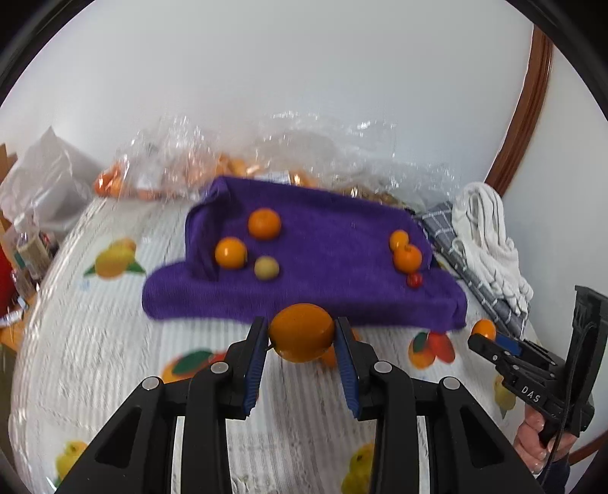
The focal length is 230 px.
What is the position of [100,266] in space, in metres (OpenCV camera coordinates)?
(-0.234, 0.003, 0.199)

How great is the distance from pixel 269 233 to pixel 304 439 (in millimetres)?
222

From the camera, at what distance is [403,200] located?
443mm

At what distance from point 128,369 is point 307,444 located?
0.531 feet

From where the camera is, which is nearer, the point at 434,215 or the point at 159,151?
the point at 159,151

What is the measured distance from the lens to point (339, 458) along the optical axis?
0.140m

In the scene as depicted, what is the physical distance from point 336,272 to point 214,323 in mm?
155

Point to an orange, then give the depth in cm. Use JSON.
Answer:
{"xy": [303, 336], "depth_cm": 11.0}

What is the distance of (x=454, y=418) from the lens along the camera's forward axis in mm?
46

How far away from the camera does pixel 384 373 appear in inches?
2.74

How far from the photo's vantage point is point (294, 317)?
11.5 centimetres

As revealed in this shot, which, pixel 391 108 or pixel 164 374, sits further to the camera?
pixel 391 108

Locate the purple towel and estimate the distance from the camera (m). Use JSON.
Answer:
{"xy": [322, 273], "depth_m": 0.276}

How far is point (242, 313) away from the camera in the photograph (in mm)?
202

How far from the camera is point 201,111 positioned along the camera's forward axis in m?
0.334

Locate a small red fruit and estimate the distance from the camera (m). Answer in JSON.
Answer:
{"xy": [415, 280], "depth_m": 0.290}

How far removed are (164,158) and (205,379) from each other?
0.332 metres

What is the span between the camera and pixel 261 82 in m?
0.318

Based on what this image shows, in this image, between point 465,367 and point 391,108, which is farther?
point 391,108

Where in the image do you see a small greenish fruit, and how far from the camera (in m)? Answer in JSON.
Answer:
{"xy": [266, 268], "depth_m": 0.237}

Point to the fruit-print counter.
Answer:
[95,361]

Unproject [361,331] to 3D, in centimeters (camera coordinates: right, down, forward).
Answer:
(6.5, 7.2, 23.6)
